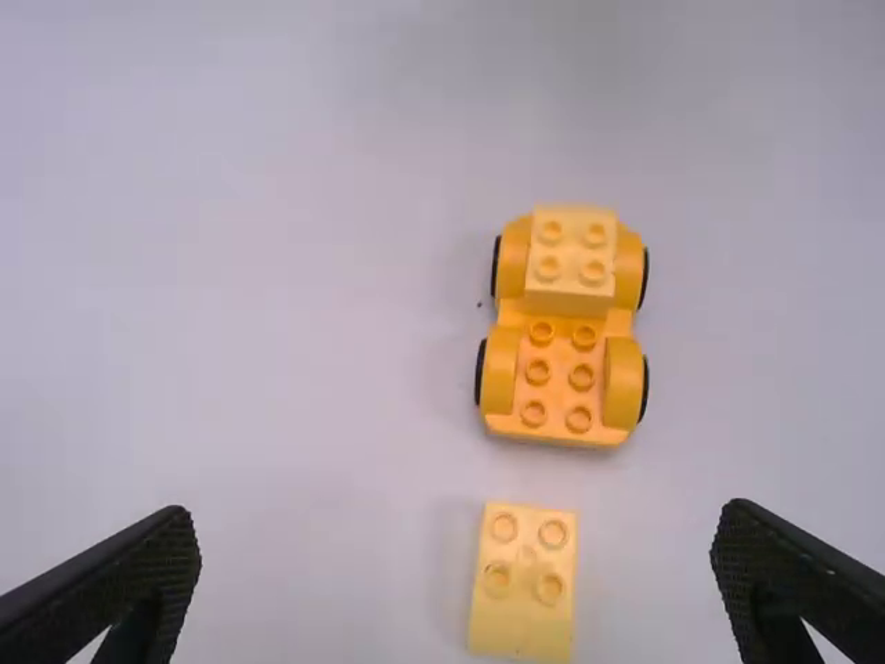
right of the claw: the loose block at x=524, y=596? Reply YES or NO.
YES

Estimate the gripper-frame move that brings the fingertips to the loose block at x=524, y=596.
2.2 cm to the right, 7.5 cm down, 4.6 cm forward

